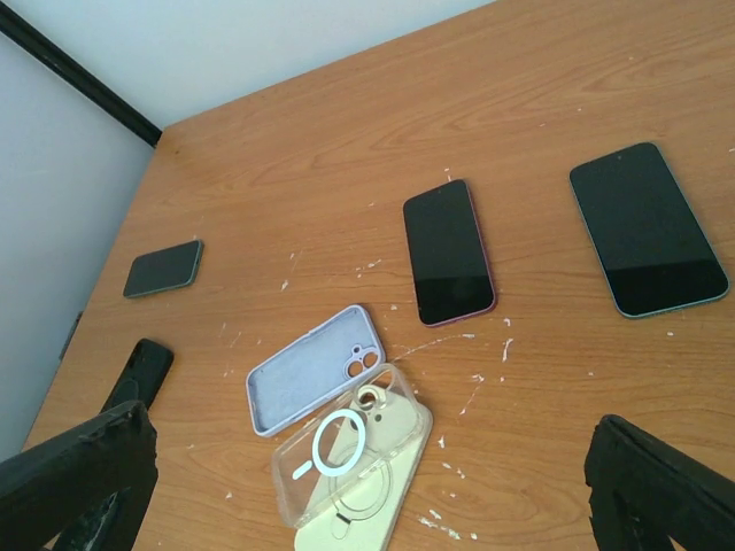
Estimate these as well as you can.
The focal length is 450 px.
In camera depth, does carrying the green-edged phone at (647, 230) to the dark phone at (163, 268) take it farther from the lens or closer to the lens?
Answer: farther
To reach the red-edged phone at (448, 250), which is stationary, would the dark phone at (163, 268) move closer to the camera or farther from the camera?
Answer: closer
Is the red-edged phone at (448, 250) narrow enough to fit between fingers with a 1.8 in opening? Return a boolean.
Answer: false
